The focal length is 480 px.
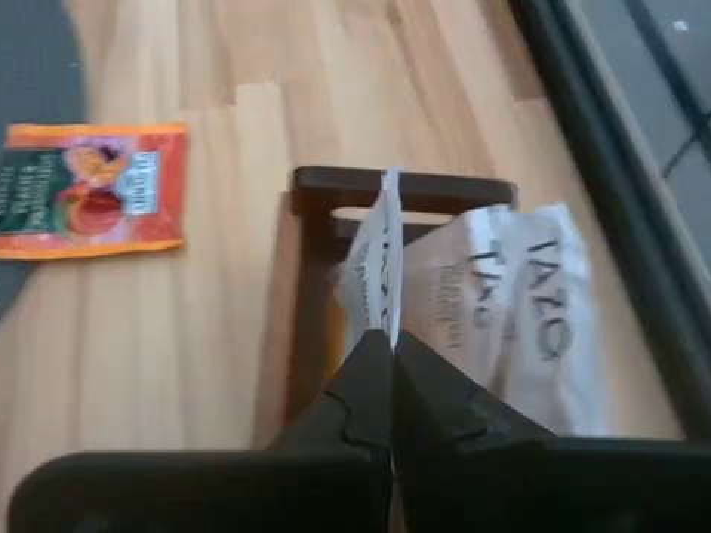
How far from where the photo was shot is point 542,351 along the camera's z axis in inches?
4.69

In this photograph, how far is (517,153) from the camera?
0.233 meters

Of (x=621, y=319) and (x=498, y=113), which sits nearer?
(x=621, y=319)

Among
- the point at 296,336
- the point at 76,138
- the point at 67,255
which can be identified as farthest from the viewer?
the point at 76,138

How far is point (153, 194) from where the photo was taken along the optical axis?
20.3 cm

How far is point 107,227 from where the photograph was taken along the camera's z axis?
0.639 ft

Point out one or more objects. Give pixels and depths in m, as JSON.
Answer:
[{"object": "orange packet", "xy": [89, 188], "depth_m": 0.200}, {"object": "white tea packet", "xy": [379, 267], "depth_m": 0.117}, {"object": "wooden holder", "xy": [314, 282], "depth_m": 0.156}]

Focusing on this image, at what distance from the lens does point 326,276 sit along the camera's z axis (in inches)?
6.28

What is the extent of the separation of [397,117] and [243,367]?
0.138m

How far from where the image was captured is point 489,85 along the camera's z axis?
0.813 feet

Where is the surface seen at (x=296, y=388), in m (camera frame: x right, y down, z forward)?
(-0.017, 0.035, 0.138)

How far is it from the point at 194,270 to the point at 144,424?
0.203 ft

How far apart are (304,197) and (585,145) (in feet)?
0.500

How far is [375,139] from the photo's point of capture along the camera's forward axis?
0.750 feet

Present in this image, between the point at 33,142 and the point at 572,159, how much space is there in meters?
0.248

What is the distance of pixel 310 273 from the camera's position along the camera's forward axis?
0.155m

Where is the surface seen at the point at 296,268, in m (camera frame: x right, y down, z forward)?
(-0.018, 0.001, 0.149)

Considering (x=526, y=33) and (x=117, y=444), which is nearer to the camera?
(x=117, y=444)
